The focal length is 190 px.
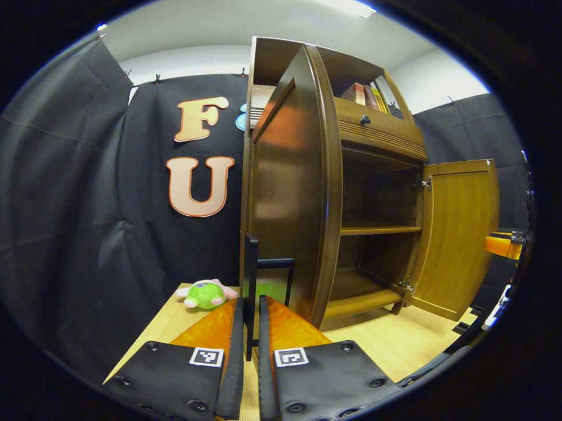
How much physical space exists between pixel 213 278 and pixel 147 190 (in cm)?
62.1

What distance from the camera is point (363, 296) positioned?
1.826ft

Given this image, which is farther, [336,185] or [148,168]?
[148,168]

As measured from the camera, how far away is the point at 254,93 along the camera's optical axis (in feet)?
1.158

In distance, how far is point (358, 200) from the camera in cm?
79.4

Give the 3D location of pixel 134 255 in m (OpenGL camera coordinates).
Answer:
(-0.670, -0.242, -0.654)

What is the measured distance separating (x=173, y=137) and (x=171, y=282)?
0.893 metres

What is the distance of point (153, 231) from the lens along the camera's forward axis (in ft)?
2.531

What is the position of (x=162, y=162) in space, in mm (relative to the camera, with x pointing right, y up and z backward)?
(-574, 275, -761)

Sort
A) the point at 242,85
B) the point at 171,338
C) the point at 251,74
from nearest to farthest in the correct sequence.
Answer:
the point at 171,338 → the point at 251,74 → the point at 242,85

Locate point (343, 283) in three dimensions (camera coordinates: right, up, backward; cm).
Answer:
(26.8, -33.5, -69.2)

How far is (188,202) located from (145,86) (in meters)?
0.975

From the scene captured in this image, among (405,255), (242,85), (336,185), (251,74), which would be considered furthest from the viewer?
(242,85)

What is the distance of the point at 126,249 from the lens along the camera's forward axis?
1.983 ft

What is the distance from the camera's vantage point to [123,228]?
0.604m

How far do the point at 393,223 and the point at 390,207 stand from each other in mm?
70

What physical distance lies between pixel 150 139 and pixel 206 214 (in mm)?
559

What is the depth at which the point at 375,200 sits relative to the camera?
756mm

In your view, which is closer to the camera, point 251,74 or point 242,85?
point 251,74

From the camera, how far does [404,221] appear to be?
0.570 meters

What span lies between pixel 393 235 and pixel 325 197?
2.165ft

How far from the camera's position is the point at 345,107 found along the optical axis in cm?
39.9

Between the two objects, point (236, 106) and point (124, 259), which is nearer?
point (124, 259)
